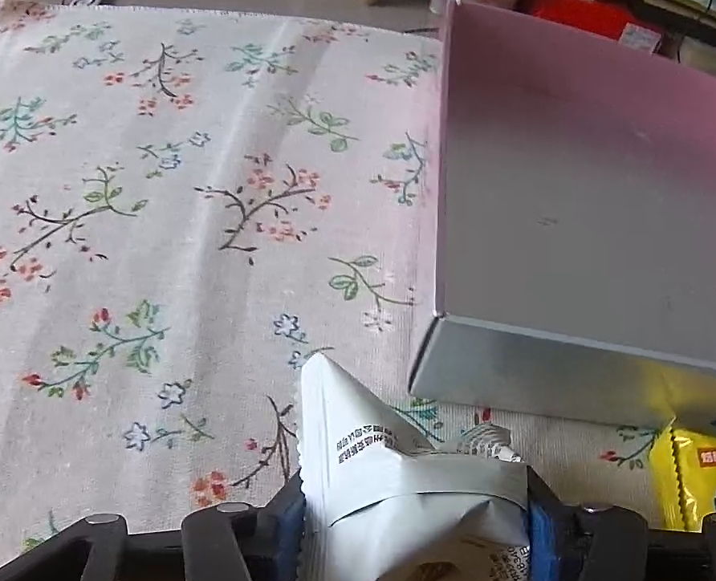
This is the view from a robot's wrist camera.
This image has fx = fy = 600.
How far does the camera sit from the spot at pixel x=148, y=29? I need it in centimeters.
30 cm

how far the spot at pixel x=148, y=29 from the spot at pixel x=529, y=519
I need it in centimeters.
31 cm

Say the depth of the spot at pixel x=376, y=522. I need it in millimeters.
107 mm

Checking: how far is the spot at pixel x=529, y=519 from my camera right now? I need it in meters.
0.11 m

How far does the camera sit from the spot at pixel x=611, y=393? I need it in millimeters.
168 mm

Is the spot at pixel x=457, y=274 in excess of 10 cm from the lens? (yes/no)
Yes

